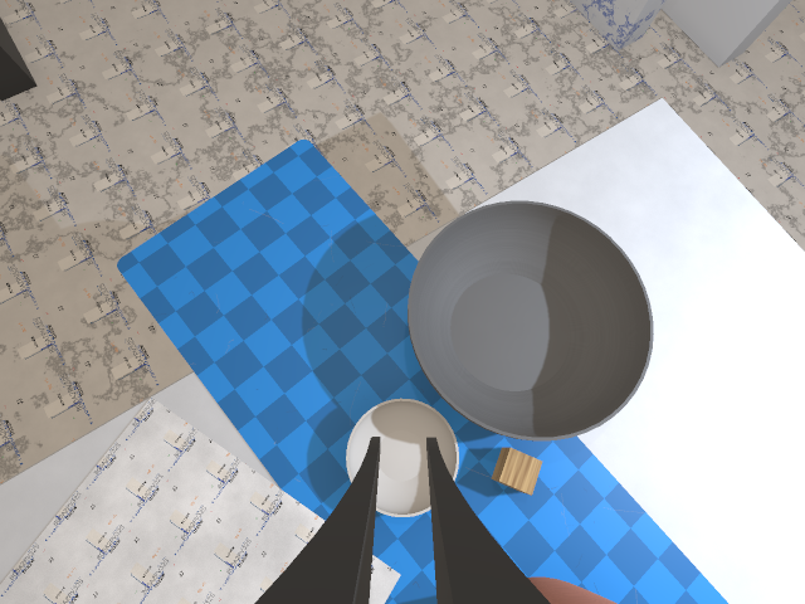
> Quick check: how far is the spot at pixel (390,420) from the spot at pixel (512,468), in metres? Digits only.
0.124
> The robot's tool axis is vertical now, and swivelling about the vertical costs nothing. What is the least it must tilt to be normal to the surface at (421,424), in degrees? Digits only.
29
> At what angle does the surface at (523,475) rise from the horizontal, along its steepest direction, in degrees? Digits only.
0
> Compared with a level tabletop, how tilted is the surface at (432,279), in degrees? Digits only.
54
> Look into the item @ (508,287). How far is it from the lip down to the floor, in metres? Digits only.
0.074
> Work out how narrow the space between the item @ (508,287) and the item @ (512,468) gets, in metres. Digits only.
0.017
